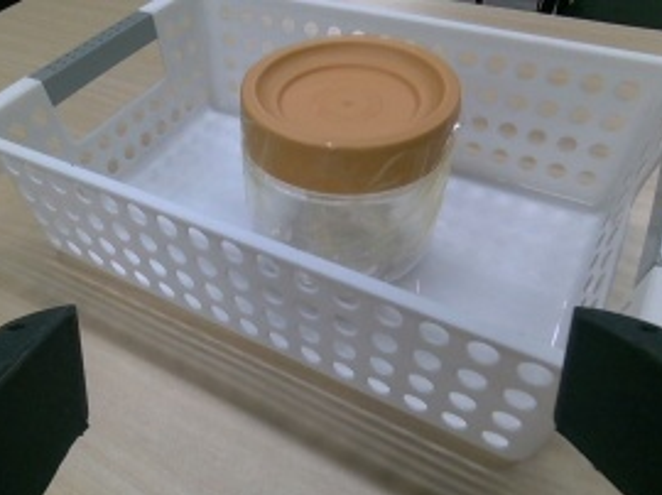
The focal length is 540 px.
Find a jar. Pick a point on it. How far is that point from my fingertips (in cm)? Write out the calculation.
Where the fingertips would meet: pixel (313, 324), depth ≈ 11.2 cm
Jar: pixel (349, 158), depth ≈ 17.1 cm
Ahead = object depth − fingertip depth = 17.1 − 11.2 = 5.9 cm
Right of the fingertips ≈ 1.6 cm
Down from the fingertips ≈ -5.0 cm
Distance = √(ahead² + right² + down²) = √(5.9² + 1.6² + (-5.0)²) = 7.9 cm
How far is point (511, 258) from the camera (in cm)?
25.2
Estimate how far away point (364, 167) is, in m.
0.173
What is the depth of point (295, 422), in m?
0.204
